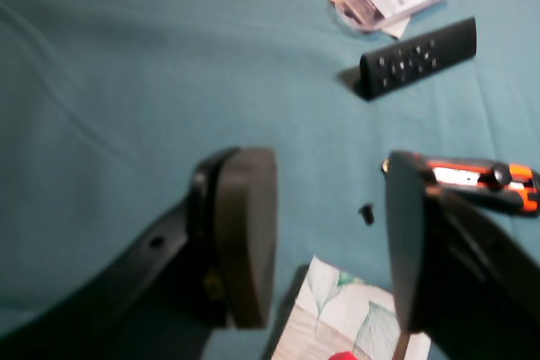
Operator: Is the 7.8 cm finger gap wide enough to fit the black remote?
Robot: Yes.
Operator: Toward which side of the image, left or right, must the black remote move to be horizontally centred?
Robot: Left.
